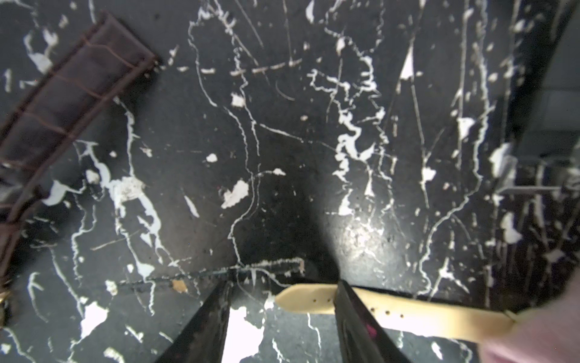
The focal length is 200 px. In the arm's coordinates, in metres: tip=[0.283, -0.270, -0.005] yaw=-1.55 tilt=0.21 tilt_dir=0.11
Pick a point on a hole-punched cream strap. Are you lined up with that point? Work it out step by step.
Hole-punched cream strap: pixel (424, 314)
Going straight down, the gripper lands at: (285, 293)
Offset right in the image ~ 0.064 m
Offset up in the image ~ -0.007 m
Image right, in the arm's axes = (cos(yaw), sin(yaw)) = (cos(-1.55), sin(-1.55)) = (0.021, -1.000)
Image up, in the arm's axes = (-sin(yaw), cos(yaw)) = (1.000, 0.021)
Move = offset right * image right + offset up * image up = 0.064 * (0.021, -1.000) + (-0.007) * (1.000, 0.021) = (-0.006, -0.064) m
Goal = tip + move = (0.283, -0.270) + (-0.006, -0.064) = (0.277, -0.334) m
Distance to move = sqrt((-0.006)**2 + (-0.064)**2) = 0.064 m
Lined up (within 0.02 m)? 0.064 >= 0.02, so no
